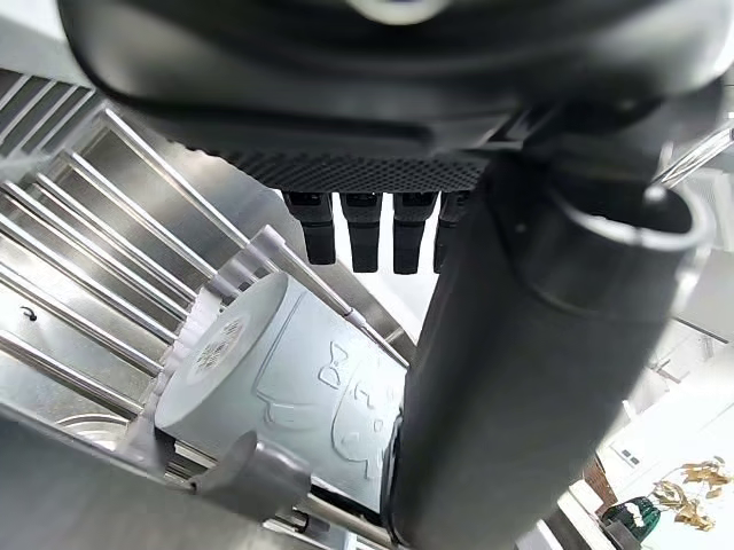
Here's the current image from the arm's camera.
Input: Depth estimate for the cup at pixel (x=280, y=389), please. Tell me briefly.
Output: The range from the camera to the cup at pixel (x=280, y=389) is 0.098m.
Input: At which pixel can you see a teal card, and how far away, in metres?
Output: I can't tell, because I don't see any teal card.
